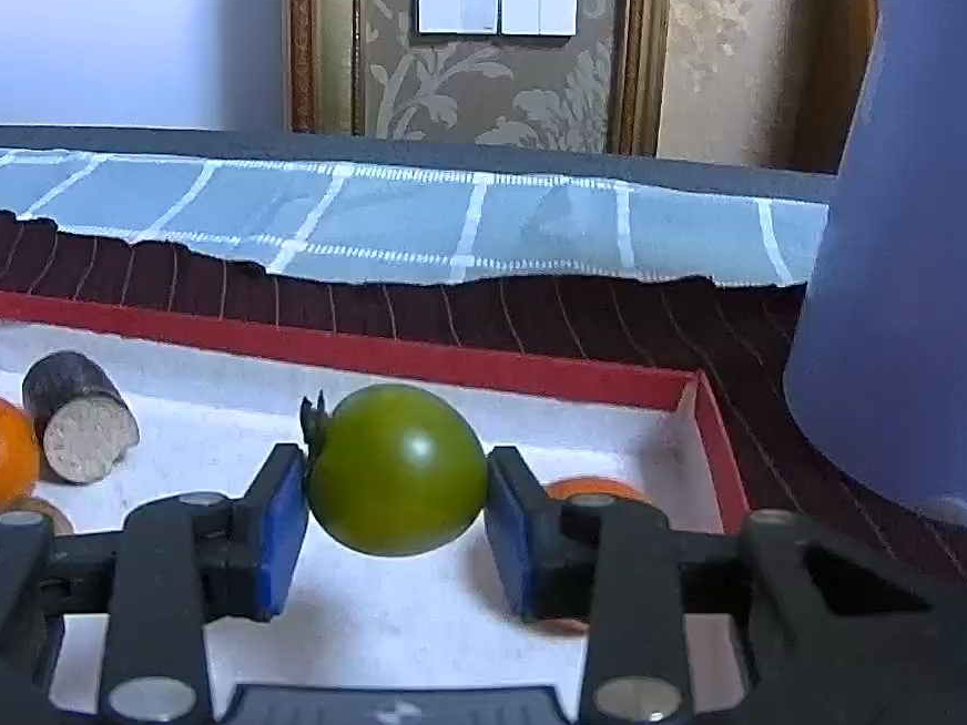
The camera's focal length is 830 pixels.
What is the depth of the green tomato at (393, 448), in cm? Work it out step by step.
Actual span ≈ 3.0 cm
Edges: (386, 382), (405, 556)
Span in pixels = √((405 - 386)² + (556 - 382)²) = 175 px
Distance from the camera = focal length · actual span / span in pixels = 830 · 3.0 / 175 = 14.2 cm
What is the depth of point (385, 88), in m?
0.862
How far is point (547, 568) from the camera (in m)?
0.096
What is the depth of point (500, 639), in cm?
20.3
